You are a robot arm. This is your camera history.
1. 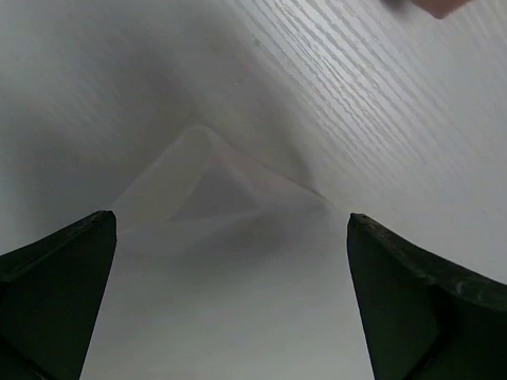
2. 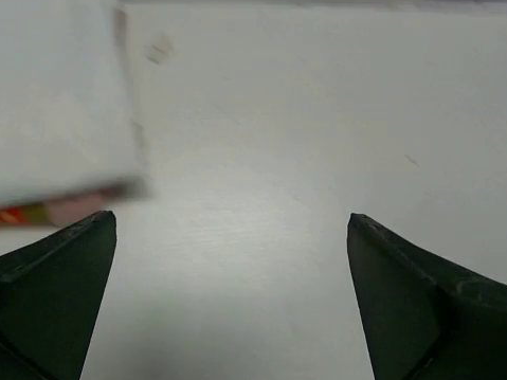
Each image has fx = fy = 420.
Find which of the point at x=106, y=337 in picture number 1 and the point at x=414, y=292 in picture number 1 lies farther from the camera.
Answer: The point at x=106, y=337 in picture number 1
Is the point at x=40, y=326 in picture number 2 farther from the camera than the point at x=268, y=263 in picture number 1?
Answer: No
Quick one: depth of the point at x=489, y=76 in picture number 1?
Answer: 16.9 cm
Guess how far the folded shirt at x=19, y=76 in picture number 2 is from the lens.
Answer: 30.4 cm
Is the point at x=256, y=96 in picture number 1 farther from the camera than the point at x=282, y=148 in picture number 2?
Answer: No
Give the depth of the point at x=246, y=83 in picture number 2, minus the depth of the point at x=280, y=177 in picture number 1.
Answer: 20.9 cm
